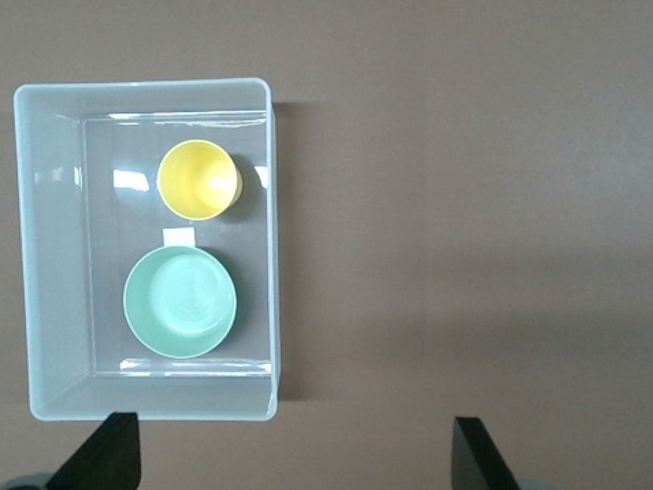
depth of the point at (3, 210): 23.7 in
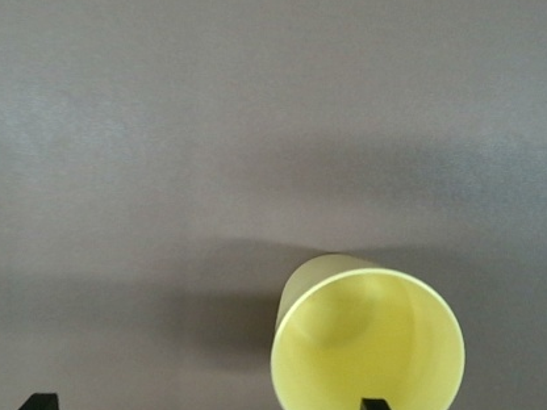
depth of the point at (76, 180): 10.5 in
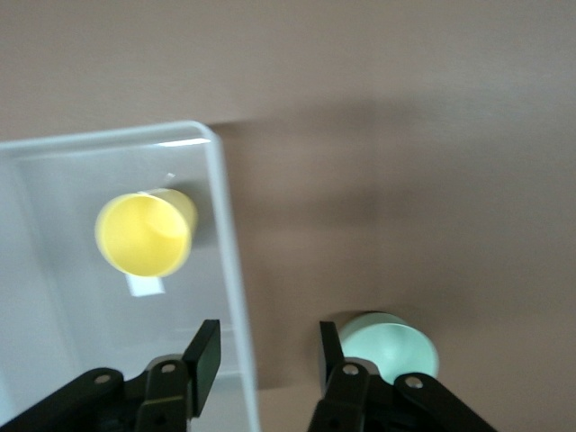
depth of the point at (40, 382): 15.5 in
